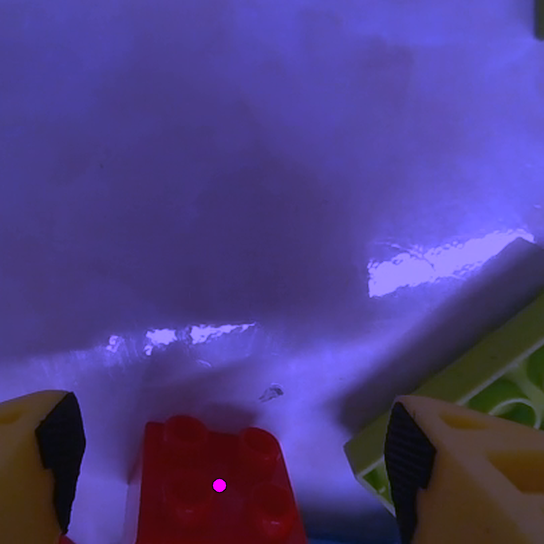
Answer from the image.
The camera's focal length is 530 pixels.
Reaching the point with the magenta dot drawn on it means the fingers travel 0.3 centimeters to the left, 1.2 centimeters down and 0.5 centimeters back.
